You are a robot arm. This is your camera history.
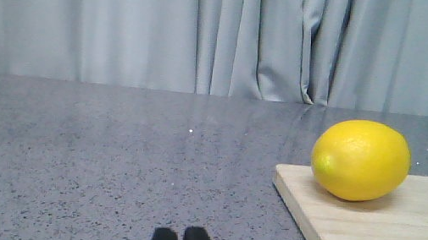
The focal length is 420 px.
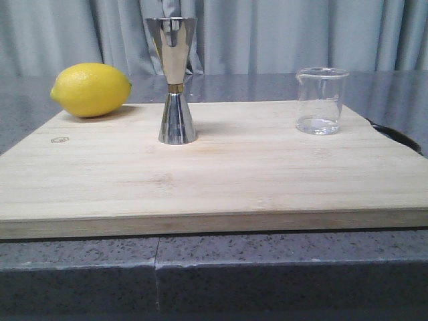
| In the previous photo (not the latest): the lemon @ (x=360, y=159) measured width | 74 mm |
